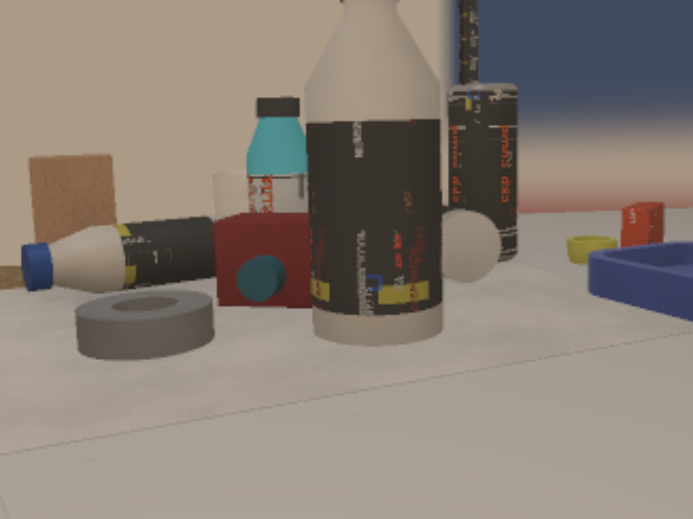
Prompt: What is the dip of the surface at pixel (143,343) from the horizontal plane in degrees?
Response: 90 degrees

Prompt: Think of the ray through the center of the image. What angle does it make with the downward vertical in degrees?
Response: 80 degrees

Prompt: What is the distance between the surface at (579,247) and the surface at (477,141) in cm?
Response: 10.8 cm

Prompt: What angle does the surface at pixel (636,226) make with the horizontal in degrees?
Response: 90 degrees

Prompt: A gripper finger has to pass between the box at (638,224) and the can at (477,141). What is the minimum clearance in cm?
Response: 7.8 cm

